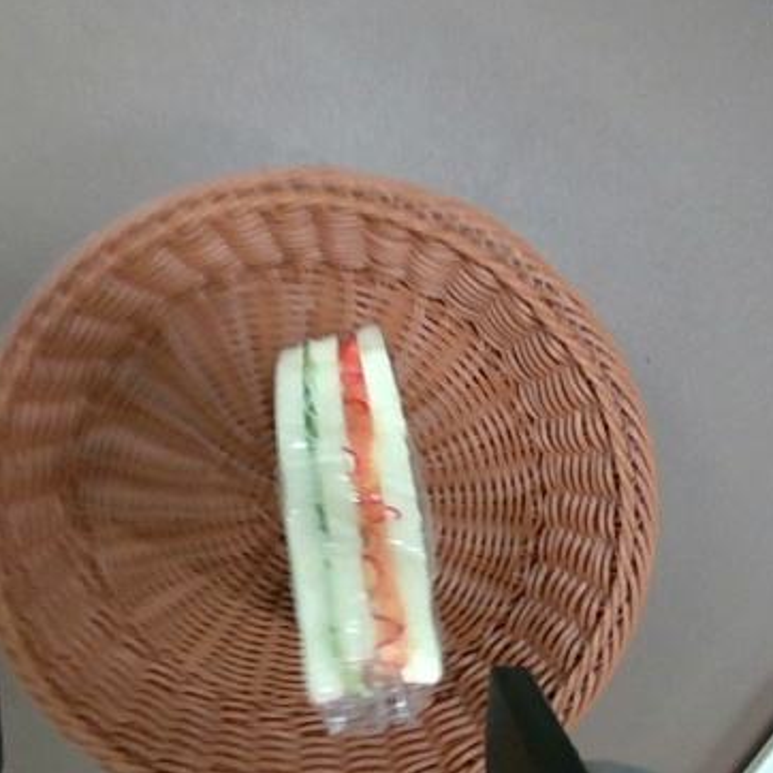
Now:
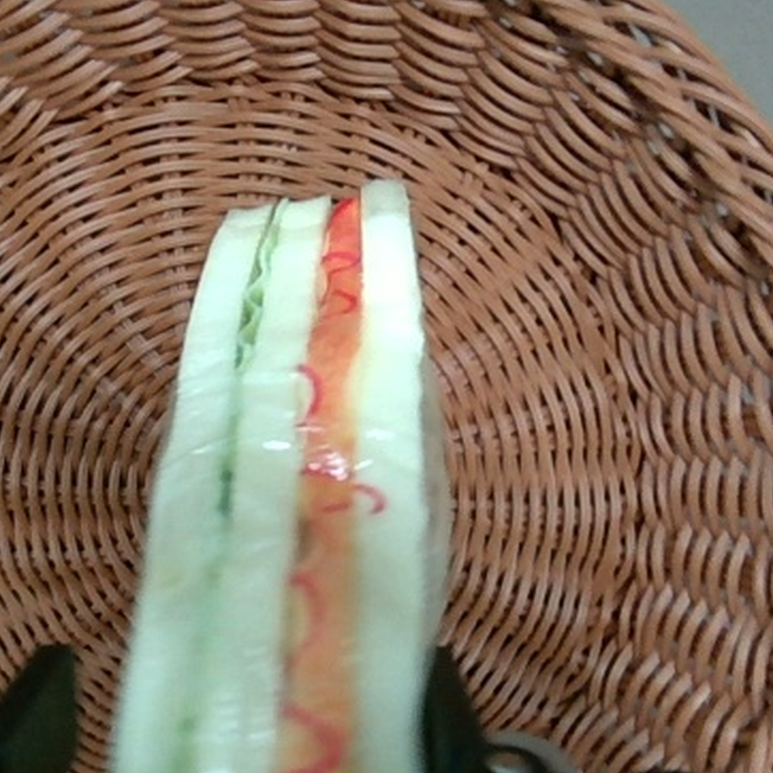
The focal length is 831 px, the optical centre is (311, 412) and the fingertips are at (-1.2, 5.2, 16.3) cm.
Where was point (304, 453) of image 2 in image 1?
[357, 495]
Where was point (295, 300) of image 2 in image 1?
[333, 408]
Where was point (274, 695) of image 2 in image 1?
[368, 611]
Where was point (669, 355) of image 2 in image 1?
[543, 397]
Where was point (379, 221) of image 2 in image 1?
[369, 355]
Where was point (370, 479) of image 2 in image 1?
[391, 503]
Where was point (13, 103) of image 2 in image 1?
[144, 298]
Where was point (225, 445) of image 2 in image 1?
[315, 495]
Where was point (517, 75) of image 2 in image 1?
[433, 262]
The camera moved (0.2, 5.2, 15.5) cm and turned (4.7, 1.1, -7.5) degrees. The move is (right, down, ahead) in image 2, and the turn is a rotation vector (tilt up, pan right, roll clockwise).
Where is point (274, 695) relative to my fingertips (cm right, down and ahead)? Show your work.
Same point in image 1: (368, 611)
Lens distortion: too large to triangulate
Depth by eye ≈ 13.1 cm
Right of the camera = (x - centre x) · depth / focal length = (274 - 311) · 13.1 / 831 = -0.6 cm
Down from the camera = (y - centre y) · depth / focal length = (695 - 412) · 13.1 / 831 = 4.5 cm
Offset = (right, down, depth) - fingertips = (-0.6, 4.5, 13.1) - (-1.2, 5.2, 16.3) = (0.6, -0.7, -3.2) cm
Is that point where the fingertips would close? maybe
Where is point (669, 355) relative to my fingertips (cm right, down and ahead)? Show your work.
Same point in image 1: (543, 397)
Lens distortion: small
Corrected for the turn = (543, 397) rotated by (-4.7, -1.1, 7.5) degrees = (522, 494)
Disparity in x = 522 - 669 = -147 px
Pixels from centre = 522 - 311 = 211 px
Depth = (focal length · move right - pixels from centre · move ahead) / disparity = (831 · 0.2 - 211 · 15.5) / (-147) = (166.2 - 3270.5) / (-147) = -3104.3 / (-147) = 21.1 cm
Right of the camera = (x - centre x) · depth / focal length = (669 - 311) · 21.1 / 831 = 9.1 cm
Down from the camera = (y - centre y) · depth / focal length = (355 - 412) · 21.1 / 831 = -1.4 cm
Offset = (right, down, depth) - fingertips = (9.1, -1.4, 21.1) - (-1.2, 5.2, 16.3) = (10.3, -6.6, 4.8) cm
Is that point where the fingertips would close? no
